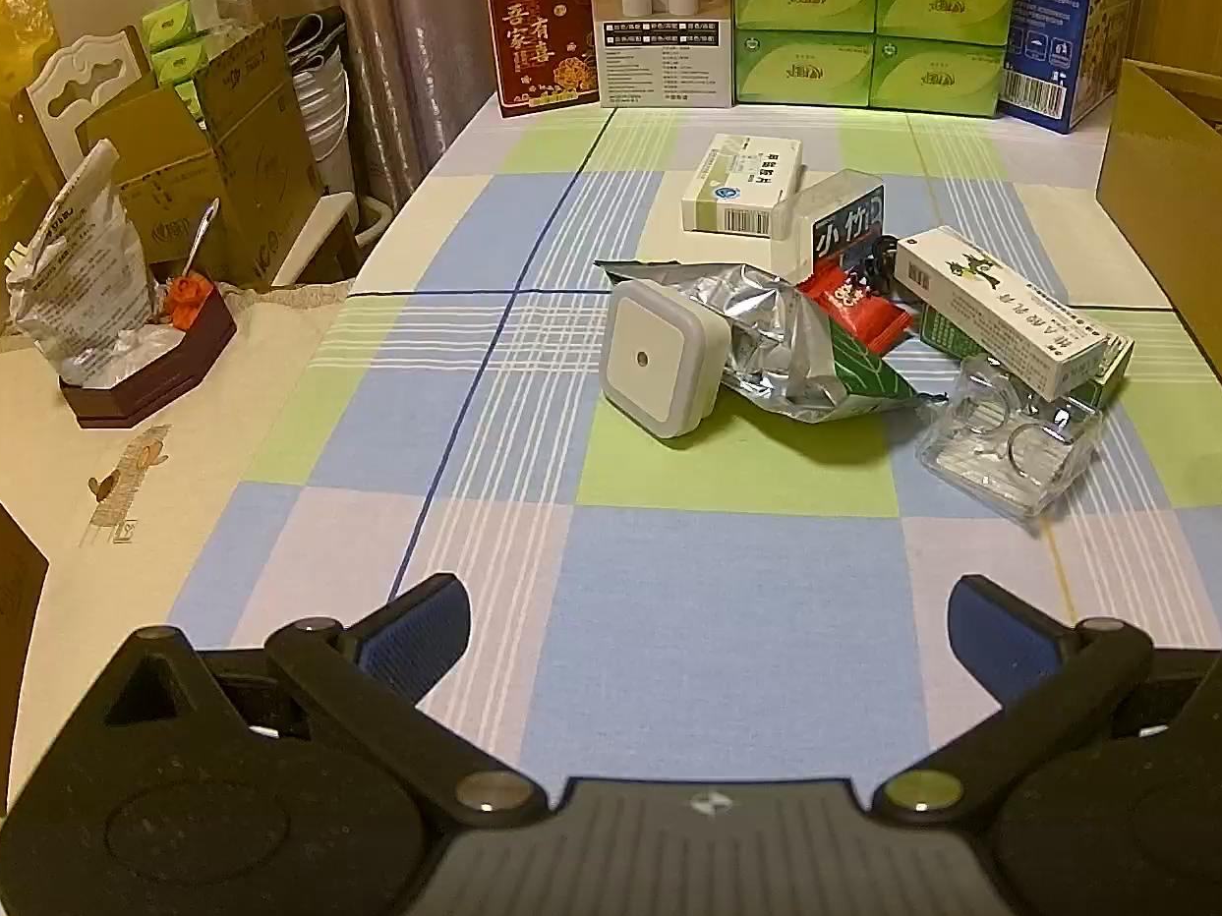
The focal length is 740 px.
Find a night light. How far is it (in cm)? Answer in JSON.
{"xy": [662, 359], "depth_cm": 33.4}
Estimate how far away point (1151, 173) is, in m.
0.436
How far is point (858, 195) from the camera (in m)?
0.425
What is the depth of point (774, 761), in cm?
23.4
